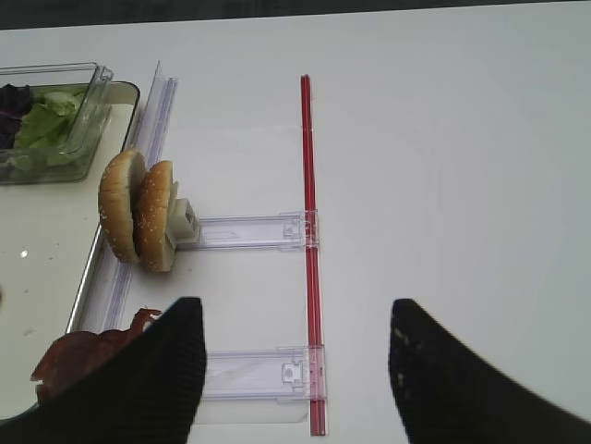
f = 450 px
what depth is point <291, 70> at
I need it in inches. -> Approximately 22.1 in
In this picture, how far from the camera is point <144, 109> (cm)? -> Approximately 52.4 cm
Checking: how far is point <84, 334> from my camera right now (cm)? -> Approximately 31.5 cm
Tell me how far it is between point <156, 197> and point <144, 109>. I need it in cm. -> Approximately 22.1 cm
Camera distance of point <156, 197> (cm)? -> Approximately 34.3 cm
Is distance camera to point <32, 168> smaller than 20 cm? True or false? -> False
